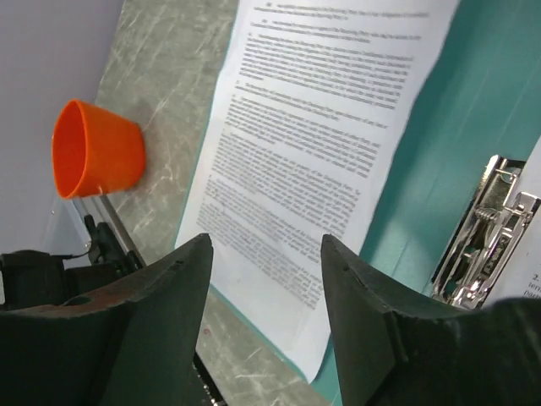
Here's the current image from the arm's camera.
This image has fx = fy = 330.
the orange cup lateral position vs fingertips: left: 0.196 m
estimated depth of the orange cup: 0.368 m
